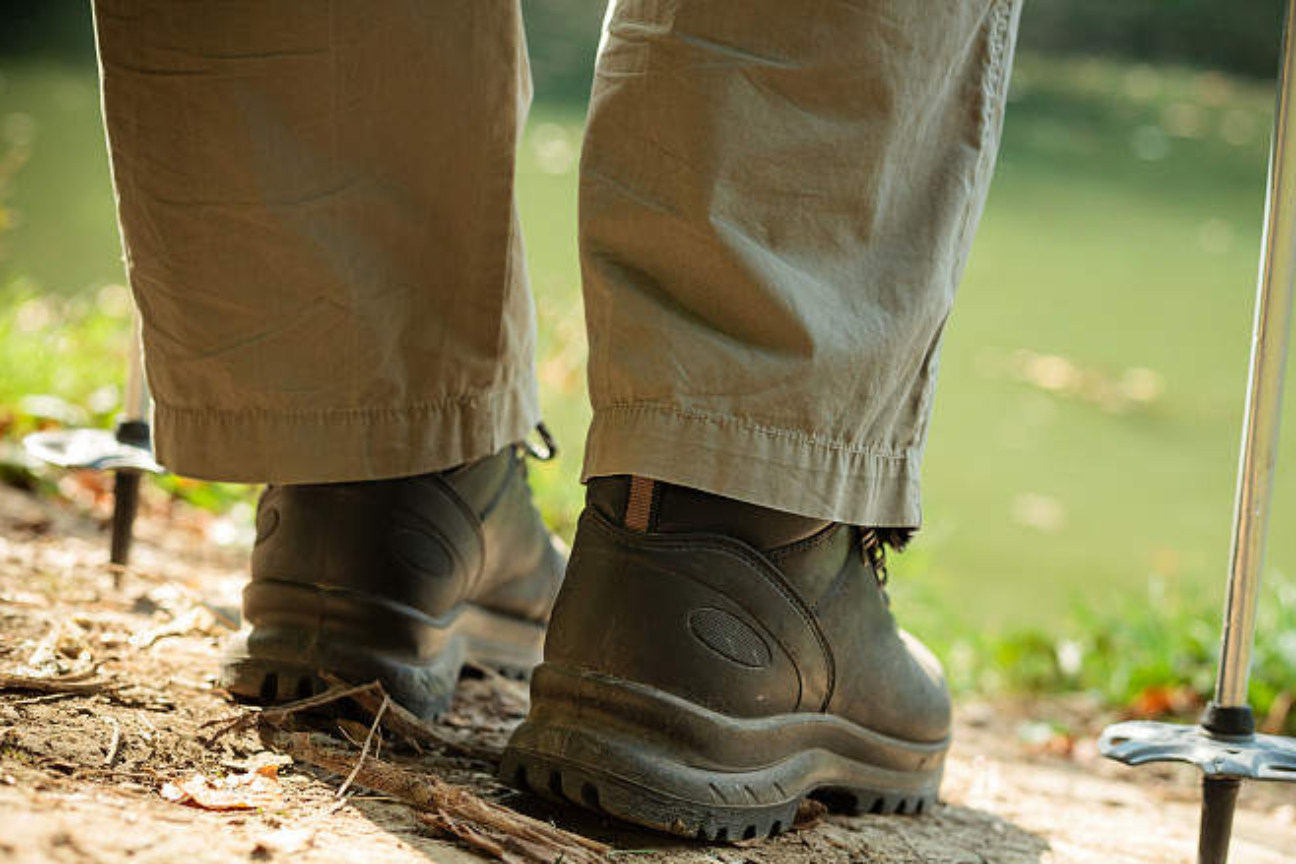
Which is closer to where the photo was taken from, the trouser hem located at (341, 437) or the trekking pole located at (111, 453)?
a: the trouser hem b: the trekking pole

a: the trouser hem

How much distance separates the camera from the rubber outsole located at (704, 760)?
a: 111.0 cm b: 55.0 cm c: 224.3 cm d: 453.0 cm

a: 111.0 cm

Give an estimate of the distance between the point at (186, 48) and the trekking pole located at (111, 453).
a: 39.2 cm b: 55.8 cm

a: 39.2 cm

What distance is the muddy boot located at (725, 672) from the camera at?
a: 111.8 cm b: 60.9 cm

a: 111.8 cm

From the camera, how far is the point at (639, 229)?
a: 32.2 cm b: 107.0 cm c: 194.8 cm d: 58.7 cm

b: 107.0 cm

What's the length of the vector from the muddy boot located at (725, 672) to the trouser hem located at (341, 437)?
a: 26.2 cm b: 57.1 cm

a: 26.2 cm

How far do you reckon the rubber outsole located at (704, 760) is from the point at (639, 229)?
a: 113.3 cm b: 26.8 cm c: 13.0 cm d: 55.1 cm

b: 26.8 cm

